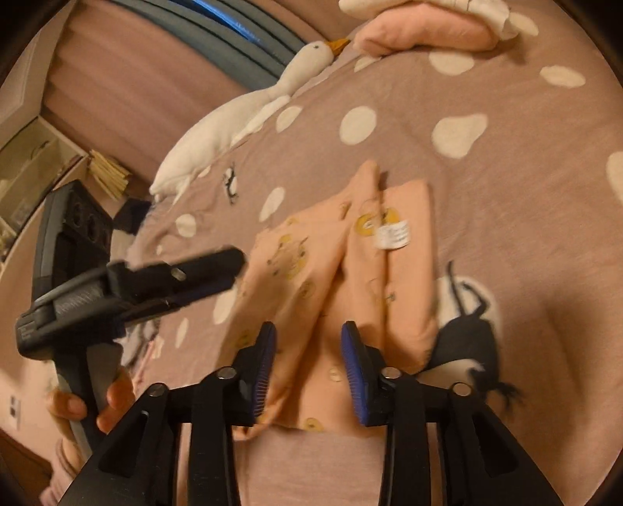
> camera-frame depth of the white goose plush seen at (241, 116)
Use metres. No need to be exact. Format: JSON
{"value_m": 0.57}
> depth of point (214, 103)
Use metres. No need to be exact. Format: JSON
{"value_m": 0.96}
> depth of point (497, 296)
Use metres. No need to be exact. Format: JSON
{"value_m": 0.10}
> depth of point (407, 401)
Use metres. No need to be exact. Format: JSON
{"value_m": 0.06}
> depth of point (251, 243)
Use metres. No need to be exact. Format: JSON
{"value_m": 0.39}
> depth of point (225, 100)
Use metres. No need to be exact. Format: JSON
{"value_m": 0.95}
